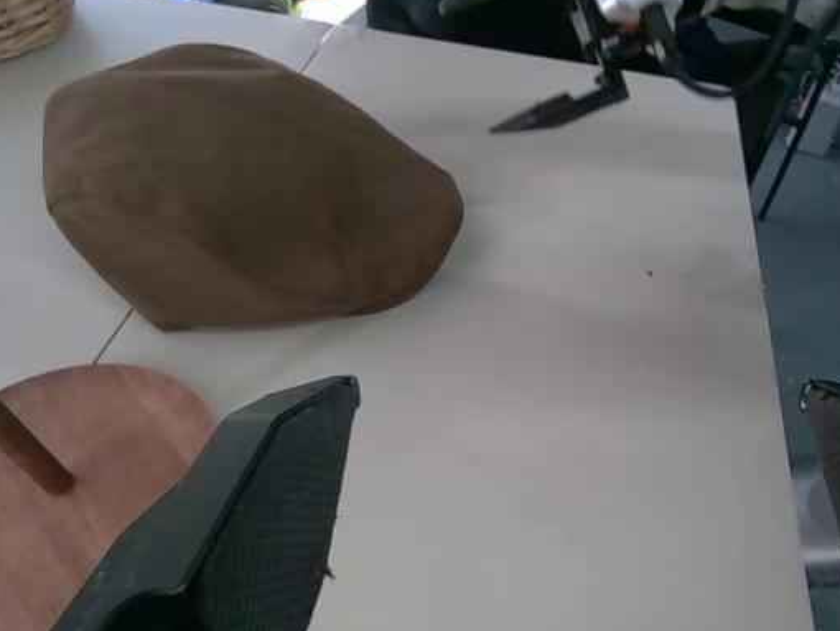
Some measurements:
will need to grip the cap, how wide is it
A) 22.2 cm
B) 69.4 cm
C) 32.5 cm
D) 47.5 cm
A)
